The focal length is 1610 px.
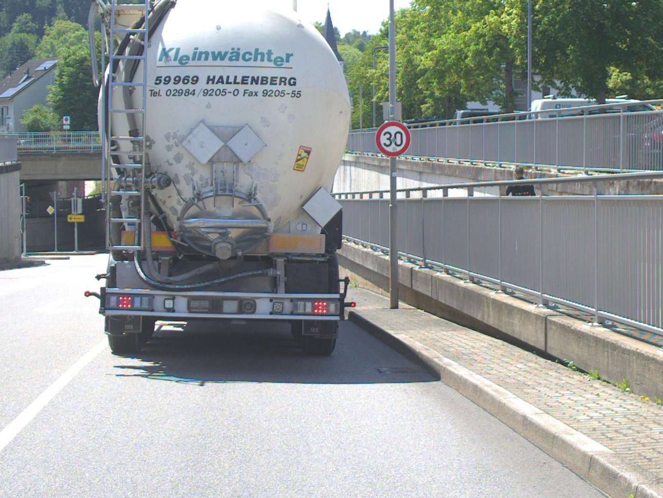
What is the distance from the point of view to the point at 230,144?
15.2 m

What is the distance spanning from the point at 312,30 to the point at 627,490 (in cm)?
815

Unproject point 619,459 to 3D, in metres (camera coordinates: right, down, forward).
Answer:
(1.63, 1.18, 9.16)

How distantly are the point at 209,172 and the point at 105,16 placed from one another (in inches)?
70.8

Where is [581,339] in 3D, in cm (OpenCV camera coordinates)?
(222, 80, 1432)

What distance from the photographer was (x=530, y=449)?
34.7 feet

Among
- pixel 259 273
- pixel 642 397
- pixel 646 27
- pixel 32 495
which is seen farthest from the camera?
pixel 646 27

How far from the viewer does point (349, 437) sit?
11.1m

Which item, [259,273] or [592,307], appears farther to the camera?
[259,273]

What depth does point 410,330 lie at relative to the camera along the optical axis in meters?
21.6

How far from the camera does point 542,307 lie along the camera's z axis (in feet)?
55.8

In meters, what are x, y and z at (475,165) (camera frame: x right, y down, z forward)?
(4.12, -2.37, 46.00)

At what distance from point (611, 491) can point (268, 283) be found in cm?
760

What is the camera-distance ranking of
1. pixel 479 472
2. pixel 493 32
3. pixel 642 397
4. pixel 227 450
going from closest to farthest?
pixel 479 472 → pixel 227 450 → pixel 642 397 → pixel 493 32

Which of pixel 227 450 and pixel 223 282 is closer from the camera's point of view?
pixel 227 450

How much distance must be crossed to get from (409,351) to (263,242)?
412 cm

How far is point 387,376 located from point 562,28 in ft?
83.9

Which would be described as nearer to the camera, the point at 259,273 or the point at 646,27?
the point at 259,273

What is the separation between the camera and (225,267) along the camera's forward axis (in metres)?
15.6

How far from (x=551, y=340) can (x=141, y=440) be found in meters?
5.76

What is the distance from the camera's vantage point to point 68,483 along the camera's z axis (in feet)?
29.7

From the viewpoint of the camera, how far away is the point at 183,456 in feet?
33.3

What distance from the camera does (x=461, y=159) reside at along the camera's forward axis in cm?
4928
